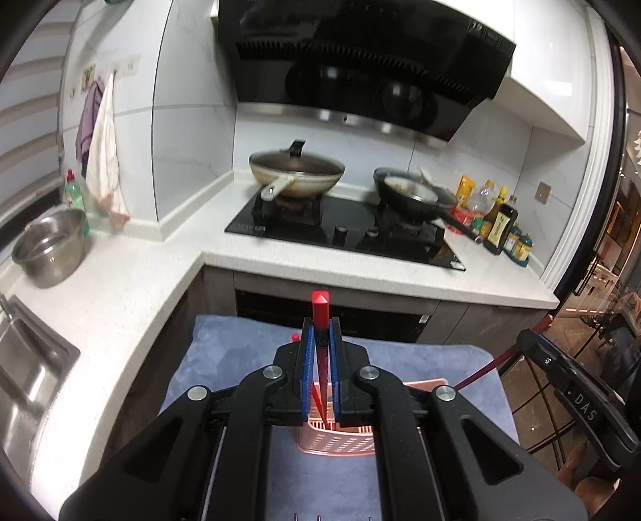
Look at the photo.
Estimate the true distance between the spot at pixel (468,321) and the spot at pixel (512,269). Answer in a sentence.
Answer: Between the spot at pixel (468,321) and the spot at pixel (512,269), the distance is 36 cm.
The blue-grey mat at (240,361) — depth? Answer in a sentence.
Answer: The camera is separated from the blue-grey mat at (240,361) by 41 cm.
Between the white L-shaped counter at (120,289) and the black hob at (345,237), which is nearer the lens? Answer in a sentence.
Answer: The black hob at (345,237) and the white L-shaped counter at (120,289) differ in depth, and the closer of them is the white L-shaped counter.
Is the spot at pixel (219,238) more remote from the camera than the pink perforated utensil basket at (341,441)? (Y/N)
Answer: Y
i need the depth for the spot at pixel (468,321)
Answer in a sentence.
Answer: From where the picture was taken, the spot at pixel (468,321) is about 71 cm away.
Compute the depth of the spot at pixel (212,338) in camera coordinates. Answer in a sentence.
Answer: Along the camera's viewing axis, the spot at pixel (212,338) is 43 cm out.
